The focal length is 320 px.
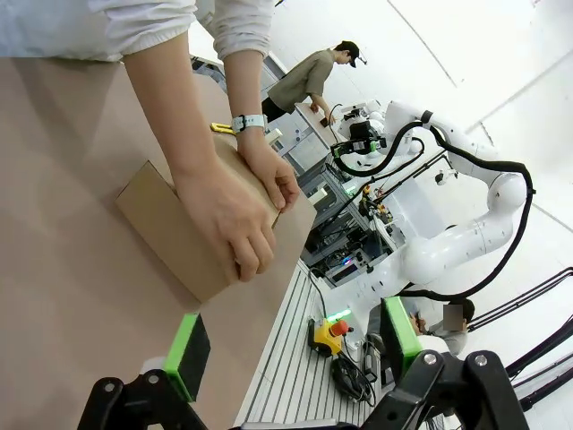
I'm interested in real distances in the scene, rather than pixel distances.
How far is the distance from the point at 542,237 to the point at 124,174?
3.772m

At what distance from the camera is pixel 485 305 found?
2.670 metres

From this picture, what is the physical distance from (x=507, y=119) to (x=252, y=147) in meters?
4.186

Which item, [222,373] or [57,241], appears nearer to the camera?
[57,241]

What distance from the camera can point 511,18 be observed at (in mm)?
2879

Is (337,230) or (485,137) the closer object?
(337,230)

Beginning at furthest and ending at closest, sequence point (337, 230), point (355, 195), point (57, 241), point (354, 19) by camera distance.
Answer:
point (354, 19)
point (337, 230)
point (355, 195)
point (57, 241)

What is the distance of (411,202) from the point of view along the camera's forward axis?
2650mm

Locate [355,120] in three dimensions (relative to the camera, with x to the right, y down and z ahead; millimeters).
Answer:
(194, -285, 889)

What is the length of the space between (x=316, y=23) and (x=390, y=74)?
45.06 inches

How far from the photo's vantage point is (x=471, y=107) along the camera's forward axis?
3498 millimetres

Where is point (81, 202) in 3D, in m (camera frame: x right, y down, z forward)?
(-0.248, -0.021, 0.334)

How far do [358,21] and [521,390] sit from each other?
422.4 cm

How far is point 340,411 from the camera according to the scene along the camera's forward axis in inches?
29.40

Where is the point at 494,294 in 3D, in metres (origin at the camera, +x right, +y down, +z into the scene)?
(2.030, 0.733, 2.684)

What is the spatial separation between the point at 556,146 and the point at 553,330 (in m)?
2.785

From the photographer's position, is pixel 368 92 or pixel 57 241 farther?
pixel 368 92

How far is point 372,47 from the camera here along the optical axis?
11.726ft

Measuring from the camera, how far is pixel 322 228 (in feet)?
9.413

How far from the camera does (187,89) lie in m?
0.331

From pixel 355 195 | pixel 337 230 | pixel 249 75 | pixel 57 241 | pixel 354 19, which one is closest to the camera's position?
pixel 57 241

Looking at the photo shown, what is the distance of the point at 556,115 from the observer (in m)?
3.116

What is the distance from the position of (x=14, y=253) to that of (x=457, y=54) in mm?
4434
